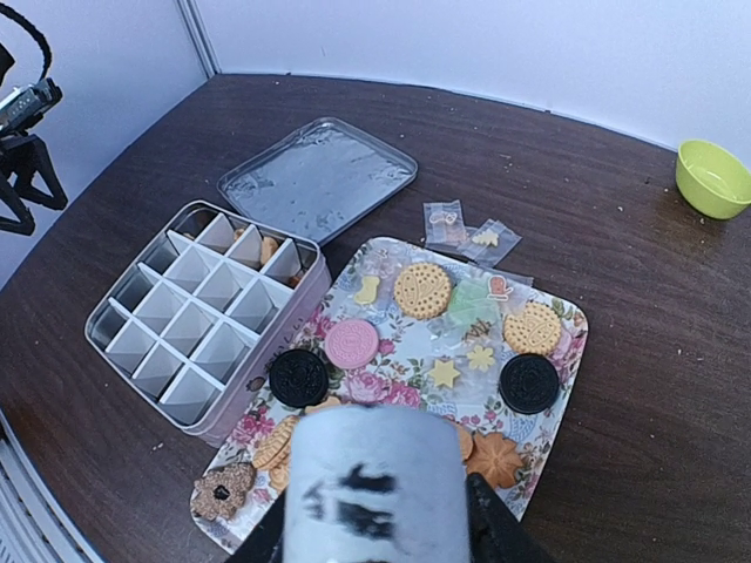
Which object has the smaller distance to the gripper's fingertips, the white divided tin near (191, 325) or the white rounded cylinder? The white rounded cylinder
Using the wrist camera's axes, express the position of the floral tray near (397, 378) relative to the white divided tin near (191, 325) as left/right, up/down and forward/back distances. Right 17.3 centimetres; down 3.7 centimetres; back 1.0 centimetres
